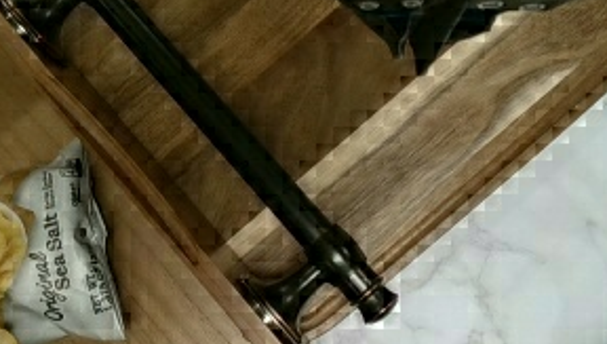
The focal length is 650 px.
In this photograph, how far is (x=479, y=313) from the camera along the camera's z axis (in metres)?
0.445

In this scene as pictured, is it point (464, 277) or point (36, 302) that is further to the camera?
point (464, 277)

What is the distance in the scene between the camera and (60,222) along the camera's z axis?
1.269ft

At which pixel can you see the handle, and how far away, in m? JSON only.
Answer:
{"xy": [211, 131], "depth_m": 0.382}

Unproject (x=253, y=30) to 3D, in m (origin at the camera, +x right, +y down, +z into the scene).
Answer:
(-0.035, -0.099, 0.456)

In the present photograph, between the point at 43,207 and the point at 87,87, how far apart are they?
0.085m

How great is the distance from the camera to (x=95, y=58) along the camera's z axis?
0.452m

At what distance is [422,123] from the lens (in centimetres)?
44.7

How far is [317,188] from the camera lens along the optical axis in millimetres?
445

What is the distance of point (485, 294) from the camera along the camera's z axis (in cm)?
44.6

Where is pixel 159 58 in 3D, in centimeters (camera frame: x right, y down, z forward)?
(-8.6, -6.8, 38.5)

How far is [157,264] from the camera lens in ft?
1.389

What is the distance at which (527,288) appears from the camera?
0.446 meters

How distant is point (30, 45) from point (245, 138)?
5.21 inches

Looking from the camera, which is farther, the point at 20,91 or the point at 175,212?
the point at 20,91

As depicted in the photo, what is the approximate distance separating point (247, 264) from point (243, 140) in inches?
4.01

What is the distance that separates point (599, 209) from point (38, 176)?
0.368 metres
